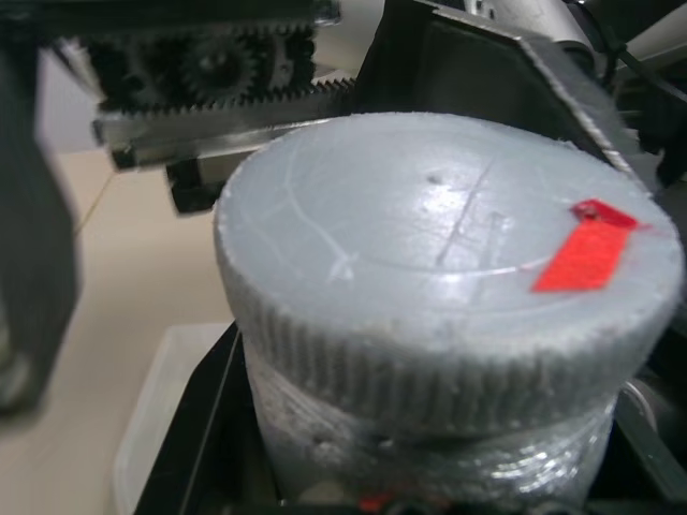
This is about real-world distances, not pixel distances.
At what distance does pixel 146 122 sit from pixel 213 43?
0.066 feet

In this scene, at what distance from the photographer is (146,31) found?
0.236ft

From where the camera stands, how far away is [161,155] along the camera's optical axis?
0.085 m

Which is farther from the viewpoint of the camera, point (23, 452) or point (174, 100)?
point (23, 452)

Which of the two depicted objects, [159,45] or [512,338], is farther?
[159,45]

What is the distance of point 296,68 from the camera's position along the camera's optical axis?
0.281 feet

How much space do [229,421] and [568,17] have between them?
0.812ft

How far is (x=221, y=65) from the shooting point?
0.081 metres

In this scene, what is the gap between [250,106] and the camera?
8.6 centimetres

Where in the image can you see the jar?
(429,460)

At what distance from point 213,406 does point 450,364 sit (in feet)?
0.118

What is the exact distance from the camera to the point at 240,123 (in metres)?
0.086

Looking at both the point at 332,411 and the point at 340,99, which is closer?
the point at 332,411

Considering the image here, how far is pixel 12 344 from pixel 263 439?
0.038 metres

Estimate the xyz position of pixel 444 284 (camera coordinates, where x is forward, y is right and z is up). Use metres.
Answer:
(0.051, 0.012, -0.003)

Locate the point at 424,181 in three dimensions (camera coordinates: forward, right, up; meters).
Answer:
(0.055, 0.011, 0.010)

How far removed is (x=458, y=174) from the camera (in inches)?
2.18

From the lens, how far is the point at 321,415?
55mm
